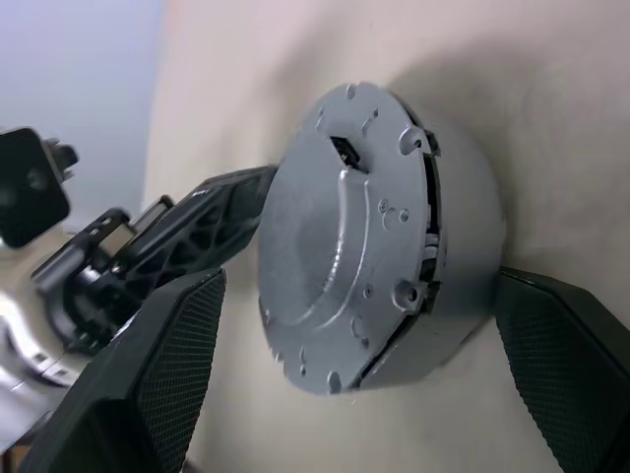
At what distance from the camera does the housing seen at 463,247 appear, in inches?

The depth is 3.2 inches.

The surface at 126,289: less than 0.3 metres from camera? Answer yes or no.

yes

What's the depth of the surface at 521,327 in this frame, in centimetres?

I'd estimate 7.9 centimetres.

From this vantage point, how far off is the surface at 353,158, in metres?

0.100 metres, roughly.

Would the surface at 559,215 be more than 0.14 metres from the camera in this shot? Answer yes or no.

no

